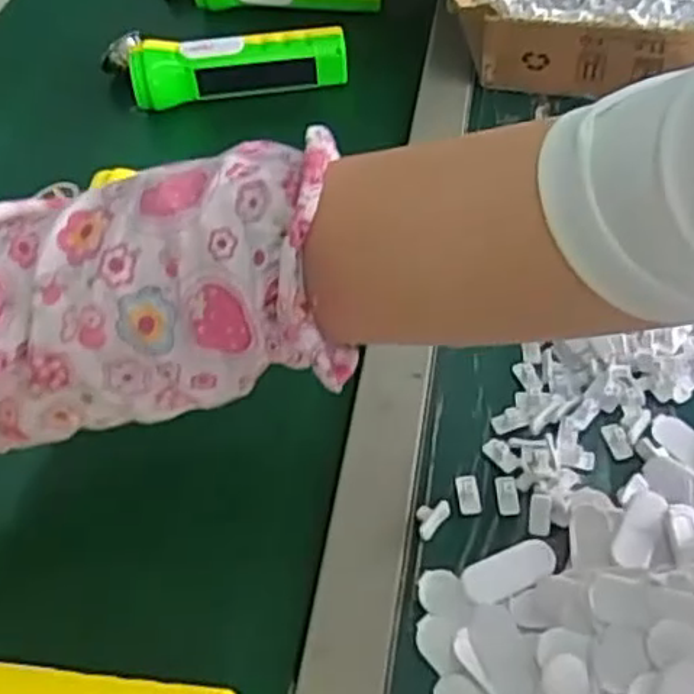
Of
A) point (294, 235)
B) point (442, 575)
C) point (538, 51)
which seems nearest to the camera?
point (294, 235)

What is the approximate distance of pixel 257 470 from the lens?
1.527 ft

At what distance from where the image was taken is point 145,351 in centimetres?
36.6

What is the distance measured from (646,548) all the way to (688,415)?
0.10 meters

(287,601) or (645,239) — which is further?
(287,601)

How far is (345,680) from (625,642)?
0.13 metres

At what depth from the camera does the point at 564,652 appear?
1.225 feet

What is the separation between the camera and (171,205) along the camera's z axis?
0.35m

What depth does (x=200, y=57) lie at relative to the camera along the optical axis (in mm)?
656

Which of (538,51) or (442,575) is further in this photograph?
(538,51)

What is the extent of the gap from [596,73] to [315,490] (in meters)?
0.37

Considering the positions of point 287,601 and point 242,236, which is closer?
point 242,236

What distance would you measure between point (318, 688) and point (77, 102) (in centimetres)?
52.9

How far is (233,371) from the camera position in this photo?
14.70 inches

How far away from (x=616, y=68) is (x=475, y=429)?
30.0 cm

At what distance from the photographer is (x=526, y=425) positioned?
0.47 m

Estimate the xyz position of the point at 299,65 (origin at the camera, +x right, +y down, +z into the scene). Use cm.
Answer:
(-3.7, -22.0, 66.7)

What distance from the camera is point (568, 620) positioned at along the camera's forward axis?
0.39 m

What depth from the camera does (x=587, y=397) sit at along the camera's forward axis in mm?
476

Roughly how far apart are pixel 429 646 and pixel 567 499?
0.10 metres

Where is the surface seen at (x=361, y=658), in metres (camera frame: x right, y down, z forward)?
(0.008, 0.142, 0.419)

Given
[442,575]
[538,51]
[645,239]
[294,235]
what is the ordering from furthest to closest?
[538,51], [442,575], [294,235], [645,239]

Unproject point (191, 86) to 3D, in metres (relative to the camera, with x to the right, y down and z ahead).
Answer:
(-0.119, -0.201, 0.665)
